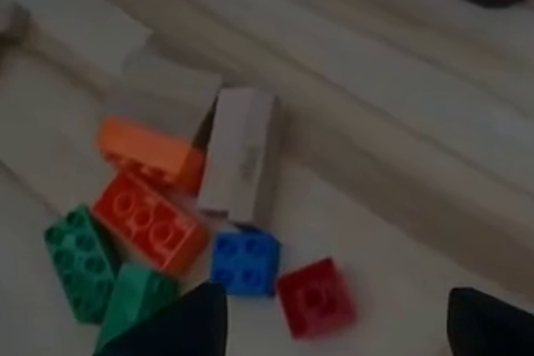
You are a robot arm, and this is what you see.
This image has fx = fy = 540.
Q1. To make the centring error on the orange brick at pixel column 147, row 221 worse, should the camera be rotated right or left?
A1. right

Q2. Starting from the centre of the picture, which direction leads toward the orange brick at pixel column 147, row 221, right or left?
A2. left

